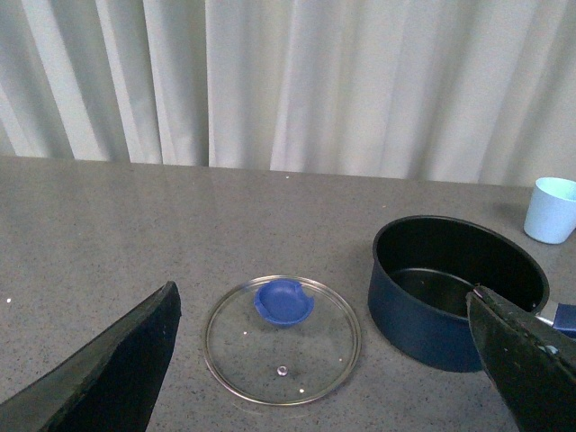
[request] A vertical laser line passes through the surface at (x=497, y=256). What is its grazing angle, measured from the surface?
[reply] 0°
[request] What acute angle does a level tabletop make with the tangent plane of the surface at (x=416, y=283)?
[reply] 3°
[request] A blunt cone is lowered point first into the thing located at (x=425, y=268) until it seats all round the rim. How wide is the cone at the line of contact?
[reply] 15.3 centimetres
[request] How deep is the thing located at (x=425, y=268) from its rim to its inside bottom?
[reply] 8.3 centimetres
